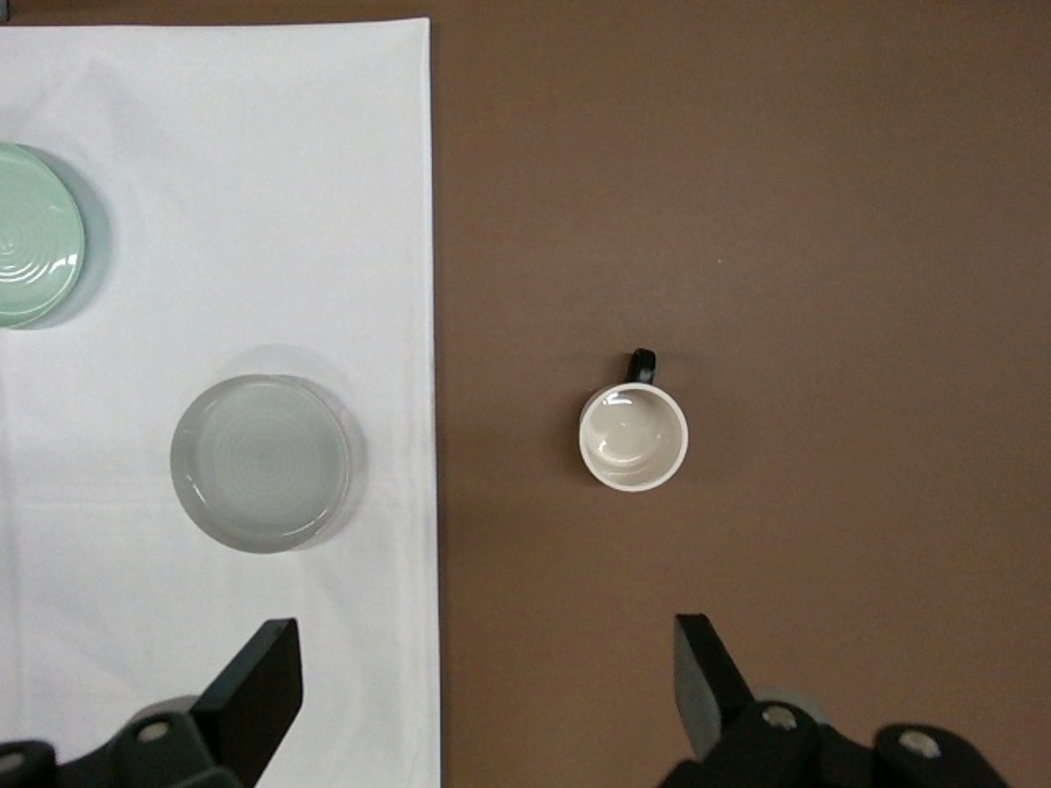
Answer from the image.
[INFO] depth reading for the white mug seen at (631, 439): 638 millimeters
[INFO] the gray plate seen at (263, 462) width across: 188 millimeters
